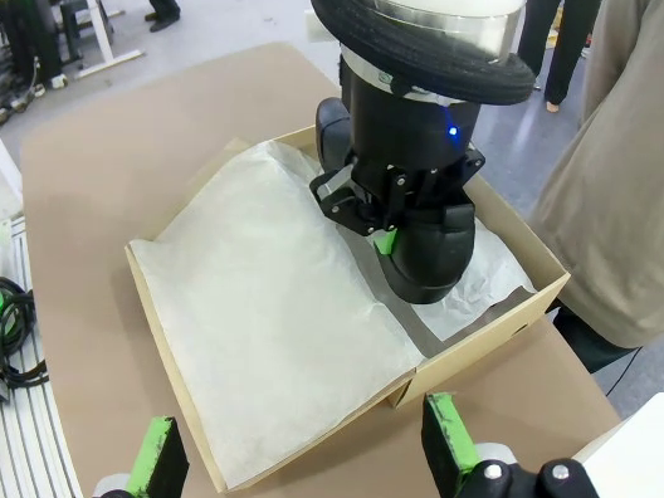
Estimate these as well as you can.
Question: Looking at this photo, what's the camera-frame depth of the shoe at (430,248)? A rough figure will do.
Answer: It's roughly 34 centimetres from the lens.

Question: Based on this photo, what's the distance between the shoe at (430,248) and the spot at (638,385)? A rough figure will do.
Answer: That's roughly 129 centimetres.

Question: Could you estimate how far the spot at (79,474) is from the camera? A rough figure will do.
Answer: It's roughly 43 centimetres from the lens.

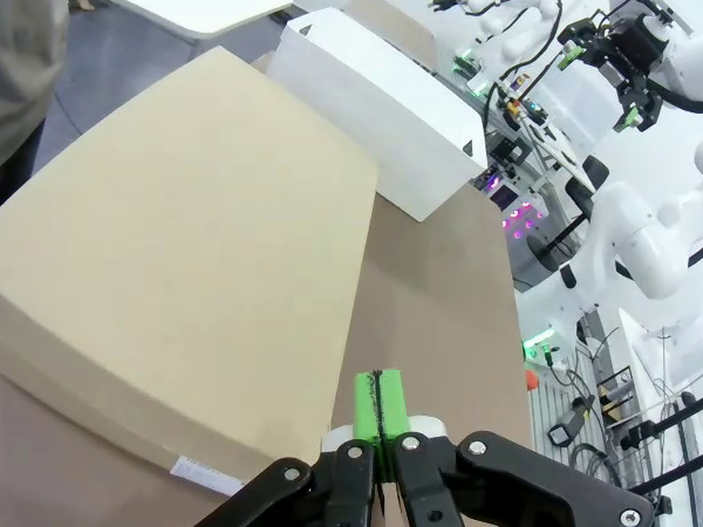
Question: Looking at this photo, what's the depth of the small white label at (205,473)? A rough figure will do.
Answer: It's roughly 22 centimetres from the lens.

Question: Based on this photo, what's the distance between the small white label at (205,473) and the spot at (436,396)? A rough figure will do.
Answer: That's roughly 30 centimetres.

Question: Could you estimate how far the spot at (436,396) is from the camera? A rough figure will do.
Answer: It's roughly 45 centimetres from the lens.

